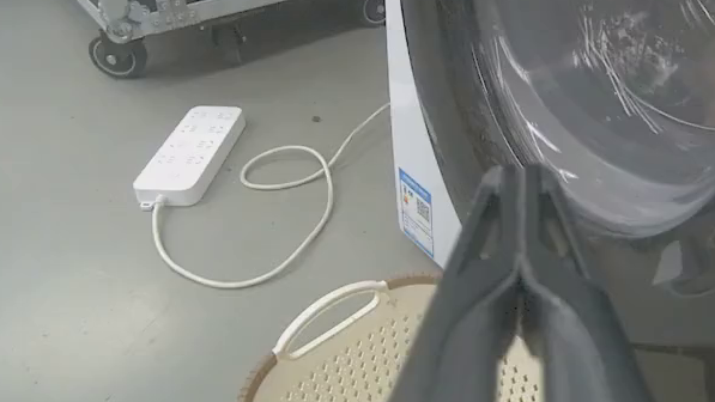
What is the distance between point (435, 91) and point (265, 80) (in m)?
0.804

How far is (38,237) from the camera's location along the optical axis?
0.957 meters

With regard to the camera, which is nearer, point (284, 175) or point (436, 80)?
point (436, 80)

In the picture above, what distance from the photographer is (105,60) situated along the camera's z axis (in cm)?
130.8

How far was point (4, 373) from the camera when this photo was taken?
77.2 cm

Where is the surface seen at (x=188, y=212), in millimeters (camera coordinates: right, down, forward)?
(-245, 14, 964)

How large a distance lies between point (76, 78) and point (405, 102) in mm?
927

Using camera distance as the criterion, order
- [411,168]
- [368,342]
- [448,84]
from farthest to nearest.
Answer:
1. [411,168]
2. [368,342]
3. [448,84]

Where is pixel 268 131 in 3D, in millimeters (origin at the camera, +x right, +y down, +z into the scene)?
(-156, -129, 1123)

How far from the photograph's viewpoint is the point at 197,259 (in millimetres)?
882

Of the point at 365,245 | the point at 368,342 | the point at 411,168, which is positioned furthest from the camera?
the point at 365,245

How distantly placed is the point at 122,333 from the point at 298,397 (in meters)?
0.312

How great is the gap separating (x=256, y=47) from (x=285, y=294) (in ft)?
2.550

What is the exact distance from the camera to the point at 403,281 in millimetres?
590

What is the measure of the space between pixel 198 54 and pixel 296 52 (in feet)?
0.692

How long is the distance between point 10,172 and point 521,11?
0.935 metres

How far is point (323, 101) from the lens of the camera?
1192 mm

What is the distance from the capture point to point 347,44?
4.570ft

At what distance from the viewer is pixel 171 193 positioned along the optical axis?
96.7cm

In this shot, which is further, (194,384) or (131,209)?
(131,209)

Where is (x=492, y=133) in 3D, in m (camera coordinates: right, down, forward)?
(0.112, -0.057, 0.483)

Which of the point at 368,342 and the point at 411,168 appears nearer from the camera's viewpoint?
the point at 368,342

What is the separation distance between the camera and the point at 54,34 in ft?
5.036
